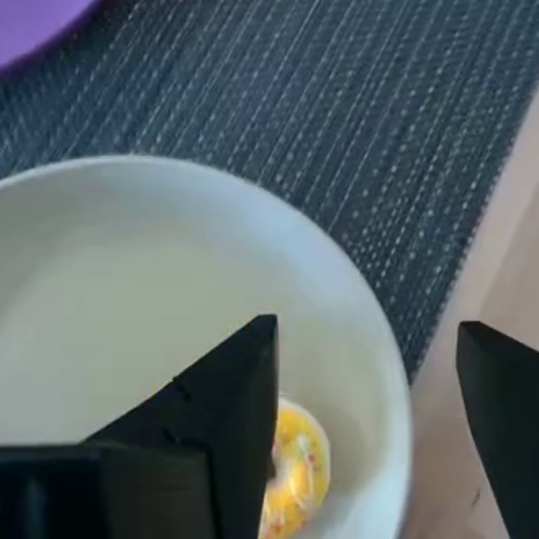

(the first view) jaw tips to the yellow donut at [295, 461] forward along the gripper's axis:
2.1 inches
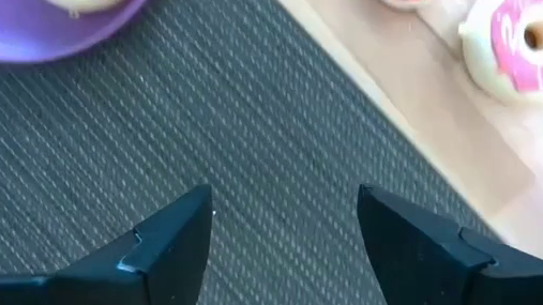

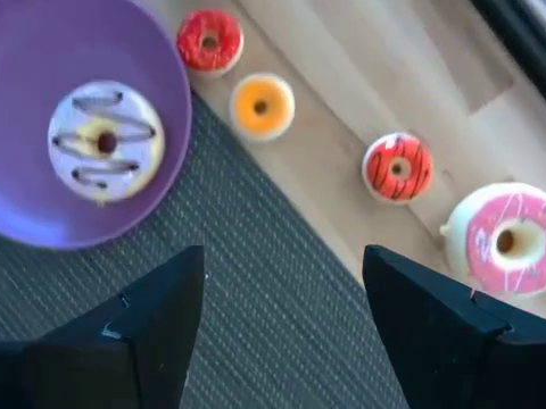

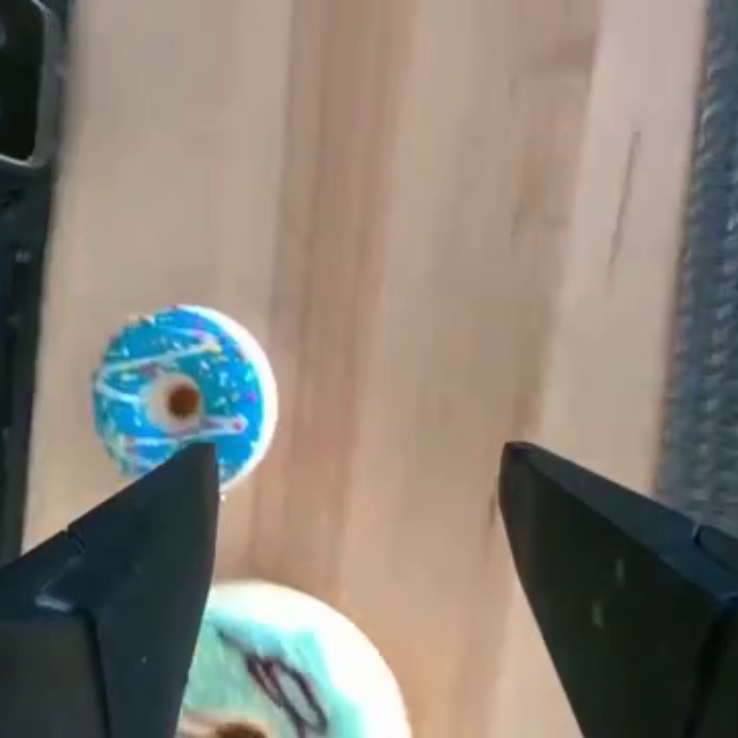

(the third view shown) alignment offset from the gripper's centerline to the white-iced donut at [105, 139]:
4.7 inches to the left / 0.2 inches up
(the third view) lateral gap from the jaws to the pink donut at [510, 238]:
6.9 inches to the right
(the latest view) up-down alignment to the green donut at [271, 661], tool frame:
2.5 inches down
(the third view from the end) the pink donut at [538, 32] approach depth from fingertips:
5.6 inches
